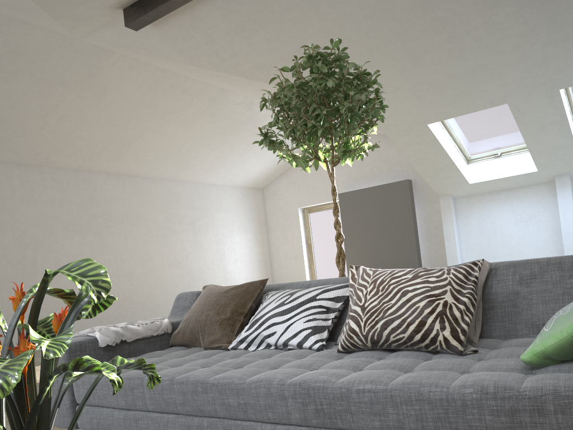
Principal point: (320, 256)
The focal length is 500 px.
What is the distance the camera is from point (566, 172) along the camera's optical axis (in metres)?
7.56

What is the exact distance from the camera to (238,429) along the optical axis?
1695 millimetres

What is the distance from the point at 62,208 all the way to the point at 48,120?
1560 millimetres

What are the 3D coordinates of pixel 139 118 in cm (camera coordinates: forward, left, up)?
(758, 277, 209)

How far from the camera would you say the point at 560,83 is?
573 cm

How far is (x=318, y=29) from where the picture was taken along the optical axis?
5297 mm

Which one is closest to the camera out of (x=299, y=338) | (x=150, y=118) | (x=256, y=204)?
(x=299, y=338)

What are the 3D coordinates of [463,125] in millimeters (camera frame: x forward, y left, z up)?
(7317, -2103, 1922)

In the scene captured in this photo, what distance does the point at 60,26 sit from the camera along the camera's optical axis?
5098mm

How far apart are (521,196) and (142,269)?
6655 millimetres

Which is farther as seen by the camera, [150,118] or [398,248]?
[398,248]

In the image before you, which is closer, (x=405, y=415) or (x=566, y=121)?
(x=405, y=415)

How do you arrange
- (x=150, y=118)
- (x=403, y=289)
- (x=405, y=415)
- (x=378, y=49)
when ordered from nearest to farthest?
(x=405, y=415)
(x=403, y=289)
(x=378, y=49)
(x=150, y=118)

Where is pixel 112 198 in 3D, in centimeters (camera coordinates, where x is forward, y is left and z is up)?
(858, 360, 100)

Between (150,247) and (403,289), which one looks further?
(150,247)

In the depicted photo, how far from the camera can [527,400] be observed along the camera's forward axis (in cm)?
118

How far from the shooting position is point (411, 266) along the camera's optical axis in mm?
9759

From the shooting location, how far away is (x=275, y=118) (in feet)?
9.31

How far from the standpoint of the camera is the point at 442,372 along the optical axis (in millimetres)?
1418

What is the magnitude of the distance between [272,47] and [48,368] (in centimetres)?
546

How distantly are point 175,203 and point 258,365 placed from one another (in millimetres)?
8437

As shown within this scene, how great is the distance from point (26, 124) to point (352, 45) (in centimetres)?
449

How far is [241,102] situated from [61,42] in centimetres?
311
